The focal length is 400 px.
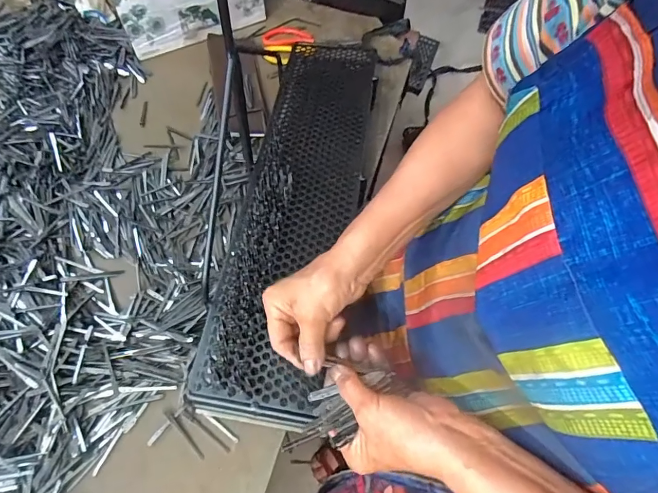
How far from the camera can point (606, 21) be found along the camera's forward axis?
22.6cm

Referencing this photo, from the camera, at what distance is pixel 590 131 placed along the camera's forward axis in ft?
0.75

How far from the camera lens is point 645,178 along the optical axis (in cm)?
20.5

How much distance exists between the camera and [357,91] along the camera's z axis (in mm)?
656

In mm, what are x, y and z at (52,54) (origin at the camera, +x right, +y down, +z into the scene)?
(-547, -380, 752)

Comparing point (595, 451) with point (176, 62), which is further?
point (176, 62)

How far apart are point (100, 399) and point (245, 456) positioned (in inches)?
6.91

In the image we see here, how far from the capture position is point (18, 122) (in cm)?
64.7

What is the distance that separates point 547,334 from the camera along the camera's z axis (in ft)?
0.82

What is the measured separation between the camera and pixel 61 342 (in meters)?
0.46

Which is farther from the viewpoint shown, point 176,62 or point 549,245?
point 176,62

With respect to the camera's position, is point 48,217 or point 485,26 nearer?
point 48,217

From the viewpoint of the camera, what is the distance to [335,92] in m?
0.65

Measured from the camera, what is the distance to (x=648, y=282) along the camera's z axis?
19.9cm

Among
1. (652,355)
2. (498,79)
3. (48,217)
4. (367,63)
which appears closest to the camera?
(652,355)

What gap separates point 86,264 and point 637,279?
1.899 feet

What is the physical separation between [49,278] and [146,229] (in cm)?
13.7

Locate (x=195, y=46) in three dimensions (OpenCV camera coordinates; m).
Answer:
(-0.272, -0.405, 0.796)

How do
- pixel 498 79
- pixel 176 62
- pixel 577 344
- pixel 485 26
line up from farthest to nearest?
pixel 485 26, pixel 176 62, pixel 498 79, pixel 577 344

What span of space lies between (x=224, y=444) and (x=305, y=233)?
25.2 cm

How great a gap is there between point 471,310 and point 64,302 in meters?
0.47

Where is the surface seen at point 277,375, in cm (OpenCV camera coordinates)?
(-5.3, 13.0, 40.1)

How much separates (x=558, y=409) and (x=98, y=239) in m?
0.56
